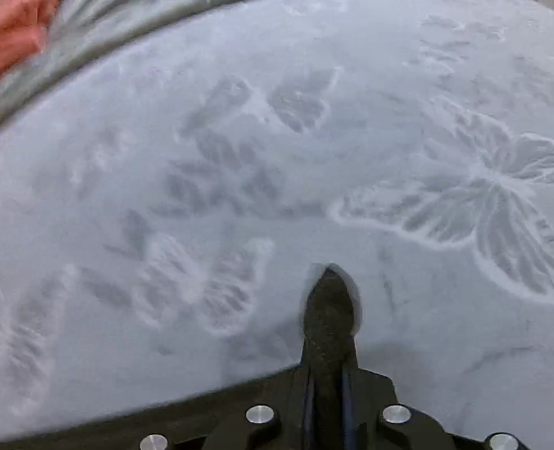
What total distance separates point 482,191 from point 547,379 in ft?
0.335

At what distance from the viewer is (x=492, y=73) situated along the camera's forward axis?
0.806 ft

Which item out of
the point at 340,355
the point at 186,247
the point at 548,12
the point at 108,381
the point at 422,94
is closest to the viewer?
the point at 340,355

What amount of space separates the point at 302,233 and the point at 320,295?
38 millimetres

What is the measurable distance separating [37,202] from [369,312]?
29.2 centimetres

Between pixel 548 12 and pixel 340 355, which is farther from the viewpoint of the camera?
pixel 548 12

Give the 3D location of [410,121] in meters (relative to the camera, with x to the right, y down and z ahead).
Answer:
(0.085, -0.070, 0.210)

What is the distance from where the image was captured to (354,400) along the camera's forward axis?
0.273 ft

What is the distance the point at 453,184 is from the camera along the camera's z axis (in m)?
0.165

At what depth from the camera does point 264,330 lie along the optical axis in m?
0.135

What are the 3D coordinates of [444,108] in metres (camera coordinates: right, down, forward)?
(0.114, -0.085, 0.214)

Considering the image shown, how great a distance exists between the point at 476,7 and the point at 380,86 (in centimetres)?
37.5

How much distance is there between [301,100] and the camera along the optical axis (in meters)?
0.252

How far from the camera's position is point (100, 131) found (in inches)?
12.32

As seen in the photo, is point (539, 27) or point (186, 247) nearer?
point (186, 247)

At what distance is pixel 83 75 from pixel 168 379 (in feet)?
2.042

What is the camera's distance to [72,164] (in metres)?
0.283

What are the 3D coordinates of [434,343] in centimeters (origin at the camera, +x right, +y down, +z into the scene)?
(5.8, 4.4, 11.5)

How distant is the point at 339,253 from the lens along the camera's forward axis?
0.152 m

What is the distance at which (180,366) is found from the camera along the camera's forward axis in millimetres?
132

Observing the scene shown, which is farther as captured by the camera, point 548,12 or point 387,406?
point 548,12

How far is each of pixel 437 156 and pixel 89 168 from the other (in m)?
0.268

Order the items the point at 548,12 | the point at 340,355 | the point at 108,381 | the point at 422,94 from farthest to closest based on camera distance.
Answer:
the point at 548,12, the point at 422,94, the point at 108,381, the point at 340,355
